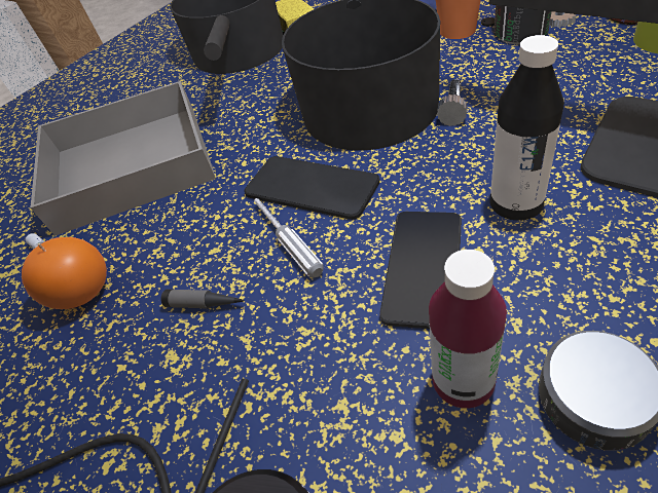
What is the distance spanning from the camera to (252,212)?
1.946 ft

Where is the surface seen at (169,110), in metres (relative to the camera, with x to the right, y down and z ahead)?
(-0.241, -0.207, 0.764)

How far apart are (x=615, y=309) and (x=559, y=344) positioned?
0.09 meters

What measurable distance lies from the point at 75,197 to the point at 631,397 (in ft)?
1.98

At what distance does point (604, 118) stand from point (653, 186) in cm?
12.7

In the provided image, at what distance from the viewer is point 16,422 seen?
460mm

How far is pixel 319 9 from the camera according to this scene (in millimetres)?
676

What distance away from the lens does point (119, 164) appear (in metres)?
0.70

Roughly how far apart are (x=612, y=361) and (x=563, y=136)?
33.0 centimetres

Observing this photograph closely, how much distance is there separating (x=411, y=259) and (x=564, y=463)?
22.3cm

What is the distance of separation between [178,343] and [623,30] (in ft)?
2.53

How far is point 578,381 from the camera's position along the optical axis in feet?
1.15

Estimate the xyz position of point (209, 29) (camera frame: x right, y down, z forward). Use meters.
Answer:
(-0.186, -0.340, 0.781)

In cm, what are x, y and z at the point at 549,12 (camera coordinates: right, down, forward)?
(33.2, -35.2, 71.4)

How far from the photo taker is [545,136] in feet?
1.41

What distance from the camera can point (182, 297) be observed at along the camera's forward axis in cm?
50.0

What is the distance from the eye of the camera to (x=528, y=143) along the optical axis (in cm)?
43.5

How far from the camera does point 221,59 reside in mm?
819
